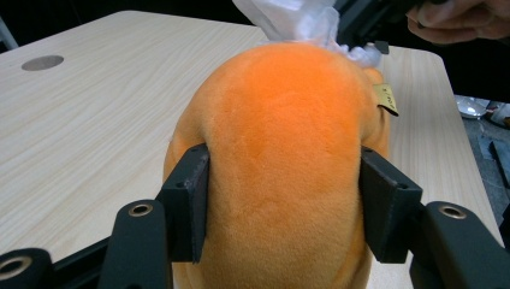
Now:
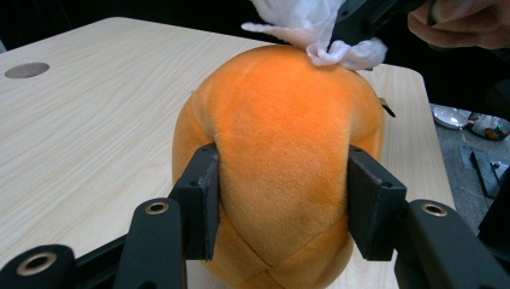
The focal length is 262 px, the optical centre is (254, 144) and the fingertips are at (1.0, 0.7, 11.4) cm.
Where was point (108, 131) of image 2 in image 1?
[122, 119]
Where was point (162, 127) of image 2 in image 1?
[176, 113]
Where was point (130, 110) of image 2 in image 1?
[144, 97]
